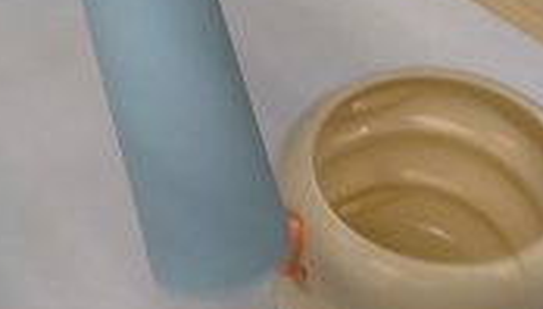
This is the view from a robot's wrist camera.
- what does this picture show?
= a close-up of a blue tube-like object beside a round beige pot-like container on a whitish surface.
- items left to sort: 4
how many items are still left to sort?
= there are 4 items left to sort.
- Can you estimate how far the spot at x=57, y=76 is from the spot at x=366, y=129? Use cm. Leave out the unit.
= 21.3
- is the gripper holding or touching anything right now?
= i can't see it clearly holding anything, and i can't tell if the blue piece is part of the gripper or something in it.
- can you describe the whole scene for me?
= a smooth blue bar or tube comes in from the top of the view and ends next to a round, open beige container with ridged inner walls. a small orange piece shows between the two. they're over a plain whitish surface, with a bit of light brown in the top right corner.
